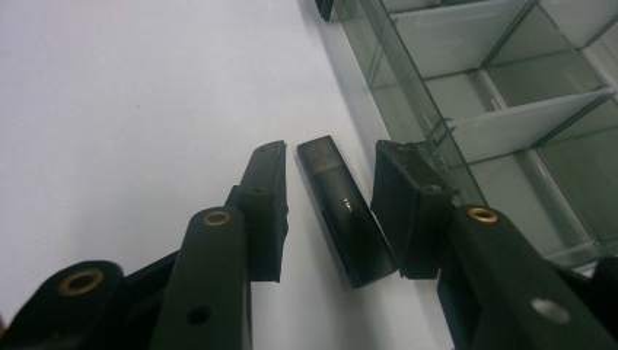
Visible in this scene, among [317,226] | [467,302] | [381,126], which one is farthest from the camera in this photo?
[381,126]

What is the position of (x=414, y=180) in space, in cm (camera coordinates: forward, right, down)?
(8.0, 2.7, 0.1)

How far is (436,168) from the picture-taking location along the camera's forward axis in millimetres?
100

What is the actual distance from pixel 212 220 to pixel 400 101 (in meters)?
0.08

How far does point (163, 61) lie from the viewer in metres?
0.16

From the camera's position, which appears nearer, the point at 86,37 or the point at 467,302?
the point at 467,302

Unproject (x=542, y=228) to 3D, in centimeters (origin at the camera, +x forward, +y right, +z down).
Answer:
(13.0, 9.7, 2.2)

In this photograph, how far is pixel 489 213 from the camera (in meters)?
0.07

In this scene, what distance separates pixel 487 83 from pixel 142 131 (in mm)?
167

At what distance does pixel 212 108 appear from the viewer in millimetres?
147

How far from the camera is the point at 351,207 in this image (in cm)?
12.2

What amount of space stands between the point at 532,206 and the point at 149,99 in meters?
0.18

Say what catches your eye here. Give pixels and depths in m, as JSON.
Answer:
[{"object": "small dark translucent clip", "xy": [347, 212], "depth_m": 0.121}, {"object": "box", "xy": [510, 115], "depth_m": 0.105}]

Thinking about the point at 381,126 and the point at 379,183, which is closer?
the point at 379,183

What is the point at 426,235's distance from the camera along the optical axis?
7.9 cm

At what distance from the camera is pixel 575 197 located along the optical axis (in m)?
0.13

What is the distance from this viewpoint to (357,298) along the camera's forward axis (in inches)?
4.62

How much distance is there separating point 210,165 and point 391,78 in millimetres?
82
